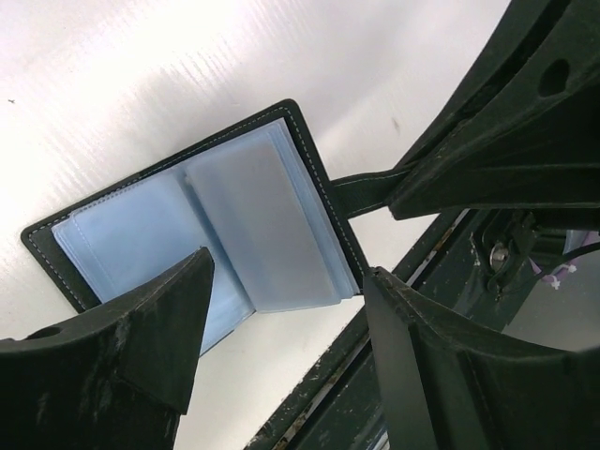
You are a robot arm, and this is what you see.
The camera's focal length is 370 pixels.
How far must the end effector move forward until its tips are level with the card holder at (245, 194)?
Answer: Around 1.6 inches.
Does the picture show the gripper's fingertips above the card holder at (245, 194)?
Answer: No.
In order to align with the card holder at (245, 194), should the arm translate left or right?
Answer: Left.
